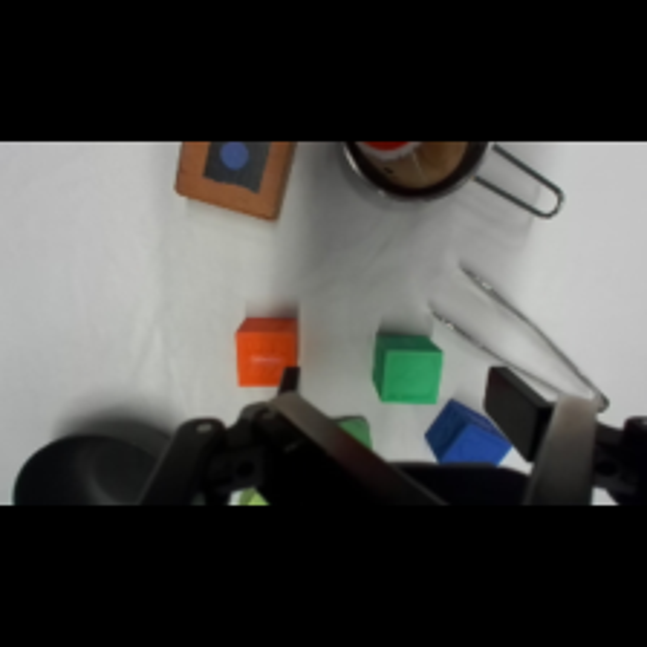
Euclidean distance the green block seen at (405, 365) to pixel (319, 275) = 127 millimeters
pixel (67, 417) / the blue block seen at (466, 434) distance = 442 millimeters
red block in frame = 1
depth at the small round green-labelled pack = not in view
